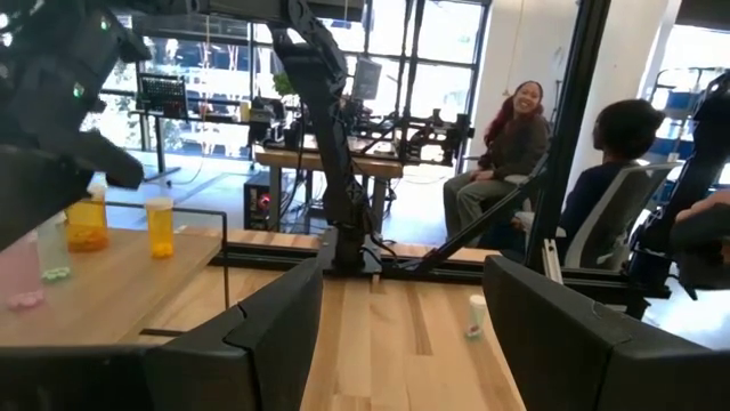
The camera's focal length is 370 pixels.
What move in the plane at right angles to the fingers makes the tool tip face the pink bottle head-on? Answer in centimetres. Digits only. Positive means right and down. [-28.7, 10.1]
